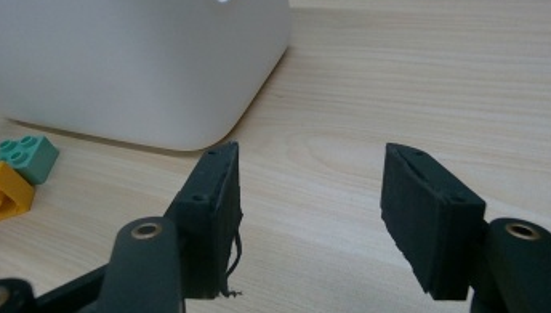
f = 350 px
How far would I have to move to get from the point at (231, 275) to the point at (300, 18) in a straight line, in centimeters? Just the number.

27.2

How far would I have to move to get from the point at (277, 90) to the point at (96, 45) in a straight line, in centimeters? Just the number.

13.3

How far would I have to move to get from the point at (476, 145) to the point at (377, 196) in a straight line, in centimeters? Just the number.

7.0

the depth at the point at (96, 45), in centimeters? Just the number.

17.6

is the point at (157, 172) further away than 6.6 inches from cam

Yes.

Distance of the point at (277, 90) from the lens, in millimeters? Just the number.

271

